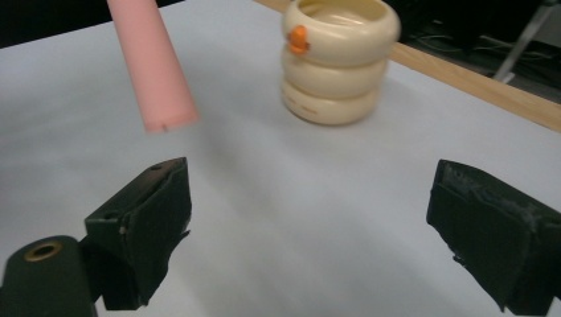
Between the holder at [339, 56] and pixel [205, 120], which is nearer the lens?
holder at [339, 56]
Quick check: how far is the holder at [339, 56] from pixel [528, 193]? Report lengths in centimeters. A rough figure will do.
19
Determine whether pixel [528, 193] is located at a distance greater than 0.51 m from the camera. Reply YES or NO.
NO
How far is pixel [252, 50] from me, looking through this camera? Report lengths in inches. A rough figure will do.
15
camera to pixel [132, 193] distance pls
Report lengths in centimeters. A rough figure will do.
7
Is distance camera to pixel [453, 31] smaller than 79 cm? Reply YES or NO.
NO
